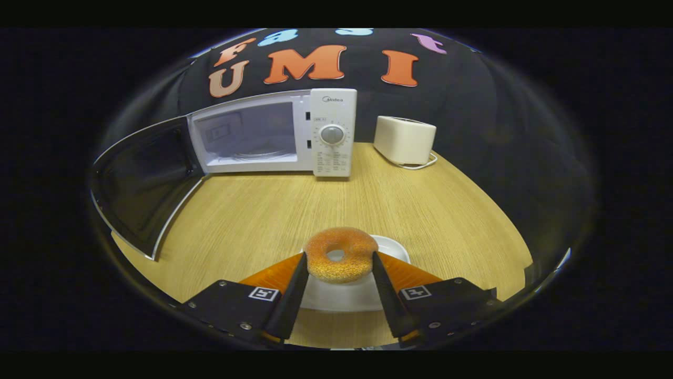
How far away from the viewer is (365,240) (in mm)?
152

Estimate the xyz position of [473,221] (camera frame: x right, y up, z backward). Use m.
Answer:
(0.256, -0.055, -0.257)

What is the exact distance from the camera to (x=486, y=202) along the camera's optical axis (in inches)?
12.19

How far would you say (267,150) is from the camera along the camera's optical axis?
39.7 cm

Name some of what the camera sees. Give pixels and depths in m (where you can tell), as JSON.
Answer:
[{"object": "wooden table", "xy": [294, 210], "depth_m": 0.278}, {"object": "white plate", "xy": [347, 297], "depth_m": 0.155}, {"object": "white microwave", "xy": [274, 134], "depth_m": 0.361}, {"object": "cream toaster", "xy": [404, 140], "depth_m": 0.395}, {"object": "sugared golden doughnut", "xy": [340, 254]}]

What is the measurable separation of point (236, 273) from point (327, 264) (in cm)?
13.8

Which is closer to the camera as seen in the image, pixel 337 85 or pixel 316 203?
pixel 316 203

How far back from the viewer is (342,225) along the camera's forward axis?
255mm

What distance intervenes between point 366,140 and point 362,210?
581mm

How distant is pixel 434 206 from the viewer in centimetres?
29.8

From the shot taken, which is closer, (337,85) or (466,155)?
(337,85)

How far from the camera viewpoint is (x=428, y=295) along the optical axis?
6.4 cm

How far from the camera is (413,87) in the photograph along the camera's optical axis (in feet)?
1.80

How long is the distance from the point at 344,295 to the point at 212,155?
481 millimetres

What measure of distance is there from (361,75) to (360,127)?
0.928 feet

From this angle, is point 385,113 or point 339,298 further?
point 385,113

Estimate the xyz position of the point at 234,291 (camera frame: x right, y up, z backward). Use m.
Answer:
(-0.056, -0.058, -0.064)

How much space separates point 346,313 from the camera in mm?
140
